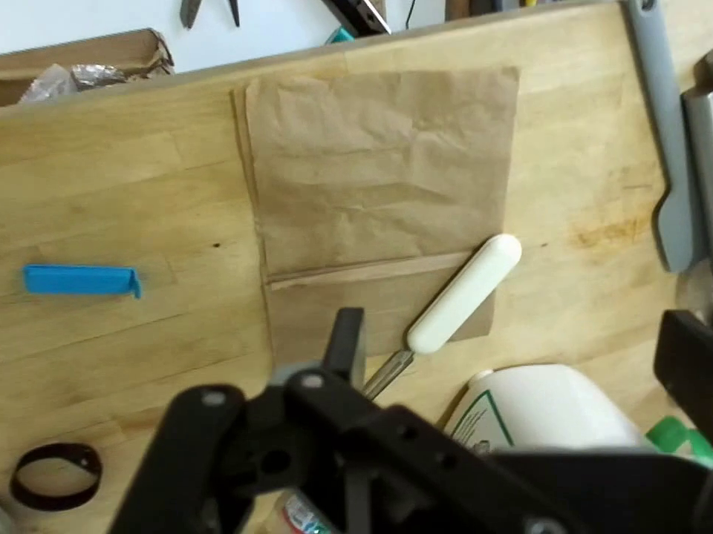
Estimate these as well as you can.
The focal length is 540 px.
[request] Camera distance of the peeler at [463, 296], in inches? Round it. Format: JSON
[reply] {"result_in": 15}
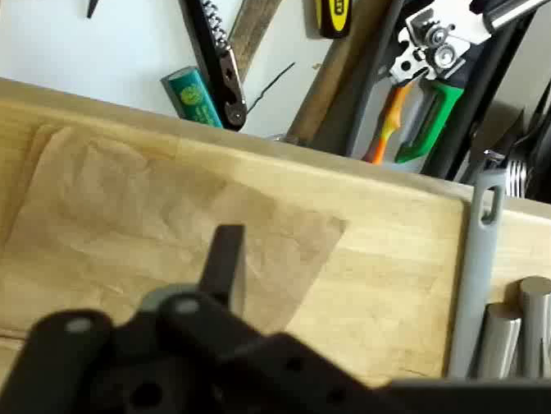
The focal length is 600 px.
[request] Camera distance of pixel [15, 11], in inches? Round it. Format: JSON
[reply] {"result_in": 17}
